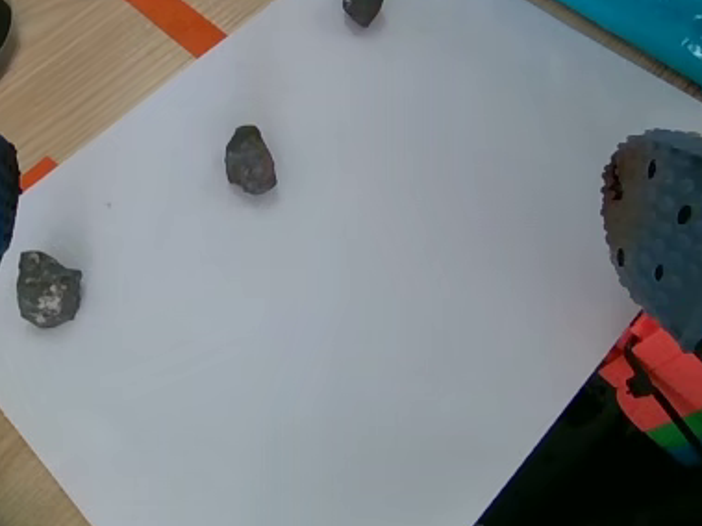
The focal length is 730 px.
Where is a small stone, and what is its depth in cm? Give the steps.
Pixel: (49, 288)
Endpoints: (46, 327), (51, 257)
Size in the image = sqrt((51 - 46)^2 + (327 - 257)^2) = 70 px
Actual size ≈ 2.6 cm
Depth = focal length * actual size / size in the image = 730 * 2.6 / 70 = 27.1 cm
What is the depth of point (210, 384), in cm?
26.3
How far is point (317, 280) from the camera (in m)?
0.28
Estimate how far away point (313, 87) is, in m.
0.33
